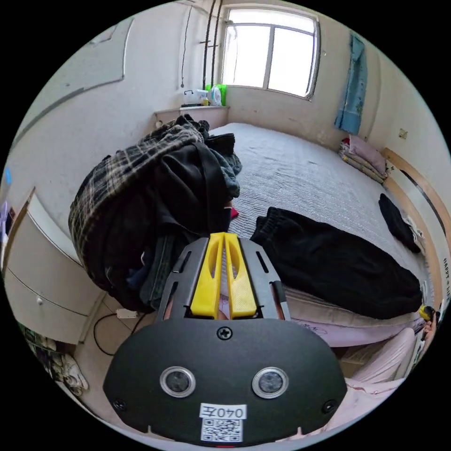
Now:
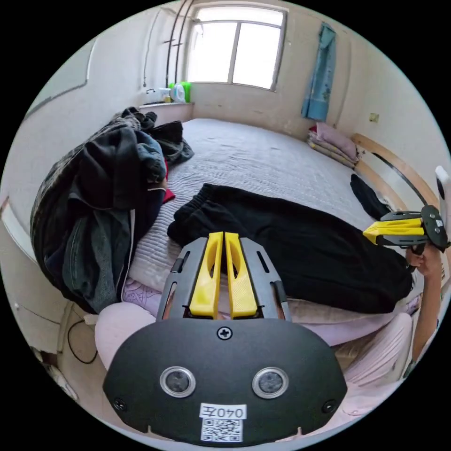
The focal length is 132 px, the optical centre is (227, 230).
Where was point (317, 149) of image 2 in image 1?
[349, 162]
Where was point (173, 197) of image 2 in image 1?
[236, 215]
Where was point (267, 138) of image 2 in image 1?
[302, 149]
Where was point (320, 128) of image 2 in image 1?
[352, 142]
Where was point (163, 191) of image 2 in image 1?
[230, 210]
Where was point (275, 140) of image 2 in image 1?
[310, 151]
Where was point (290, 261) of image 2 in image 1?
[330, 278]
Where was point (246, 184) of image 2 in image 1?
[295, 205]
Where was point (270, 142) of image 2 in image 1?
[306, 154]
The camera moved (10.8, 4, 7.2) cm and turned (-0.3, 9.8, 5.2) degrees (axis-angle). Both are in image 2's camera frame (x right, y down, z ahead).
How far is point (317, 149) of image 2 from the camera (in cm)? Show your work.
Match in image 1: (349, 162)
Lens distortion: too large to triangulate
Depth ≈ 134.3 cm
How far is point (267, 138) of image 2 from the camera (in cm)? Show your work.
Match in image 1: (302, 149)
Lens distortion: too large to triangulate
Depth ≈ 117.3 cm
